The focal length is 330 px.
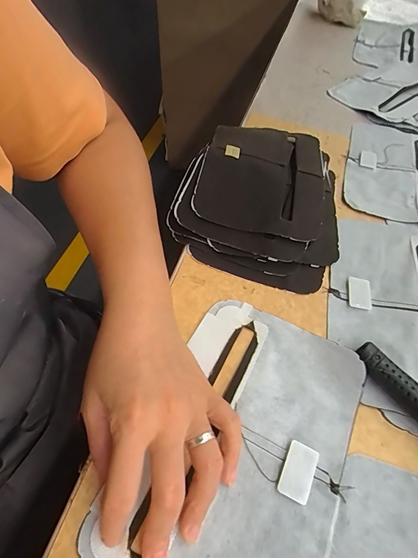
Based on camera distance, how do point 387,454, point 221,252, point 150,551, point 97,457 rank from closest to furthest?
1. point 150,551
2. point 97,457
3. point 387,454
4. point 221,252

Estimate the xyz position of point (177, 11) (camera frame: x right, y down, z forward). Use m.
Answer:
(-0.107, -0.896, 1.117)

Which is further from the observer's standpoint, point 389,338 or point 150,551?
point 389,338

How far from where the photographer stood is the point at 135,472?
6.81 inches

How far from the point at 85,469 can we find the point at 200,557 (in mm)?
84

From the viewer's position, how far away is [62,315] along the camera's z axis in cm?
35.7

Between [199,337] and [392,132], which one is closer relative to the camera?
[199,337]

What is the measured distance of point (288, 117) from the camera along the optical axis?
0.477 meters

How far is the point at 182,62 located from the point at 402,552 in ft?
4.531

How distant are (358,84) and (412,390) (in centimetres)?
50.2

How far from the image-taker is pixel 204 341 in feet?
0.860

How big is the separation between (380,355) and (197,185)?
22.0 cm

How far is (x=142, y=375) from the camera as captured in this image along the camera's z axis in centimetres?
19.5

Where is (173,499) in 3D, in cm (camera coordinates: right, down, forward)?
(-1.8, 11.3, 17.1)

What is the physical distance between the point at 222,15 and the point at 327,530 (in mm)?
1356

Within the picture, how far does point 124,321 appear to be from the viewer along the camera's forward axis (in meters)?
0.210

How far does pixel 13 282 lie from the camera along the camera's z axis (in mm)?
184

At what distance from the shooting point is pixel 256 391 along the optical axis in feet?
0.786

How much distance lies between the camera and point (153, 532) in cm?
17.4

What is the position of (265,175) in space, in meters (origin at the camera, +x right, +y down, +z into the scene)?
(0.059, -0.108, 0.349)

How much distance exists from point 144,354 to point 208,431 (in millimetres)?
59

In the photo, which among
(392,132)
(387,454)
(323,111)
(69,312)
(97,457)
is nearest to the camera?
(97,457)

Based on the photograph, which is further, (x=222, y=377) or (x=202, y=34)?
(x=202, y=34)
